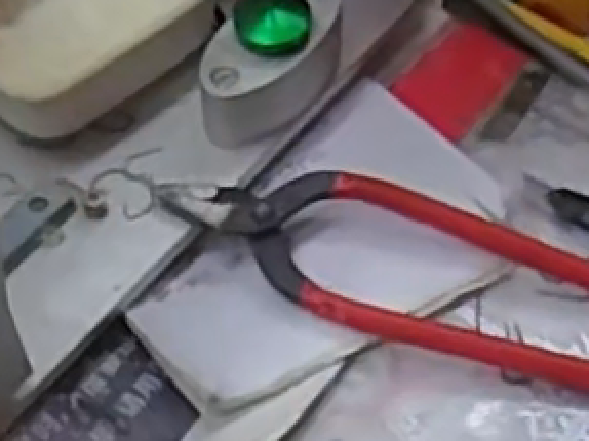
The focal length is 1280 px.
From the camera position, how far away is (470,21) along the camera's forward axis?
44.7 cm

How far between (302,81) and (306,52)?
0.015 meters

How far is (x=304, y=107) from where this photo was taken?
0.402m

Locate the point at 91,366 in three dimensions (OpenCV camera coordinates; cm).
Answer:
(-5.9, 4.2, 36.7)

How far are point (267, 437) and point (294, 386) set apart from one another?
1.7 cm

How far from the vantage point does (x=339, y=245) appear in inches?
15.27

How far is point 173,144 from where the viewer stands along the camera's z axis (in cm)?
39.4

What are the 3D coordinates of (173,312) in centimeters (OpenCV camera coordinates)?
(-3.5, 2.7, 37.1)

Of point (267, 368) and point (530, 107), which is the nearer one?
point (267, 368)

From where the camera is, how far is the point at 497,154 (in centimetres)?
41.6

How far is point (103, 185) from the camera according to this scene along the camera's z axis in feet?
1.253

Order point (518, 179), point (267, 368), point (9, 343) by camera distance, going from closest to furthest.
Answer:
point (9, 343), point (267, 368), point (518, 179)

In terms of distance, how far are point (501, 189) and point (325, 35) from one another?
7.3 centimetres

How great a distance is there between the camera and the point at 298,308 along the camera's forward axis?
1.220 ft

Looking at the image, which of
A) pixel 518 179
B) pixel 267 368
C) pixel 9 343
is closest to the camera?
pixel 9 343

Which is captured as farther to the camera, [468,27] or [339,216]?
[468,27]

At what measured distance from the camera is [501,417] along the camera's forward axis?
369mm

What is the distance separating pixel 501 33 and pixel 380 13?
4.5 centimetres

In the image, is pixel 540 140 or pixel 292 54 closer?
pixel 292 54

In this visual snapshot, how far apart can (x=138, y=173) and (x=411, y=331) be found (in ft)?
0.310

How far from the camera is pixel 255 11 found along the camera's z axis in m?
0.385

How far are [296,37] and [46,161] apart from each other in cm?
8.5

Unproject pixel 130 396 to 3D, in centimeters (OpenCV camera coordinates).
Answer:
(-4.7, 5.0, 36.1)
